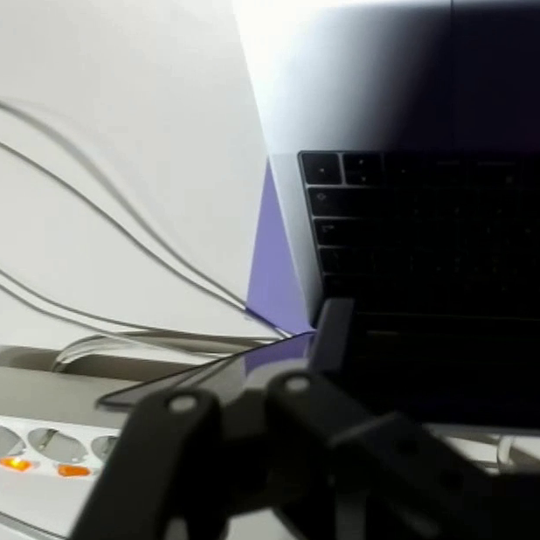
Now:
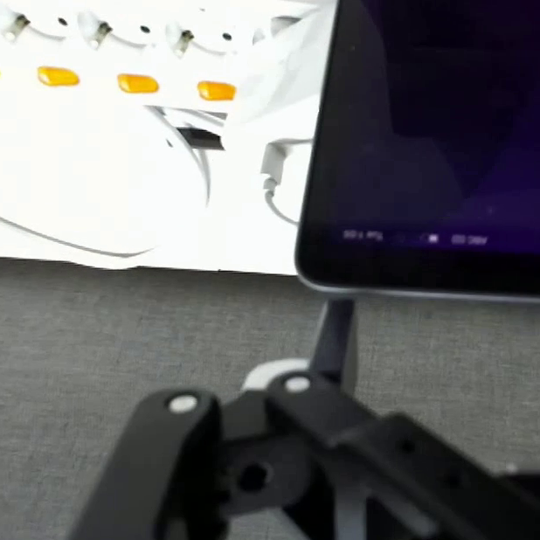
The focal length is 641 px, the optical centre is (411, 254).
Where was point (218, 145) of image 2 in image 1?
hidden
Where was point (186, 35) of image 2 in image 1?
hidden
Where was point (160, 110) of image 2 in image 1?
hidden
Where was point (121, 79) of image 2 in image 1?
hidden
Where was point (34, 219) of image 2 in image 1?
[47, 523]
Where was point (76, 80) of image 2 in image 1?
[86, 472]
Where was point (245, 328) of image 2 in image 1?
out of view
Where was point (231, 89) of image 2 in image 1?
hidden
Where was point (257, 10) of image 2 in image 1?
hidden
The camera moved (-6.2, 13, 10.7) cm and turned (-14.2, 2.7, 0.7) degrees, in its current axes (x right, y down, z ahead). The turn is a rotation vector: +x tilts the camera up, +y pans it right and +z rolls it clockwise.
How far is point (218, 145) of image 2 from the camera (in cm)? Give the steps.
Match in image 1: hidden, so can't triangulate
Depth by eye ≈ 42.8 cm
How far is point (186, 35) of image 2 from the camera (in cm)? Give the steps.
Match in image 1: hidden, so can't triangulate
Depth by eye ≈ 32.2 cm
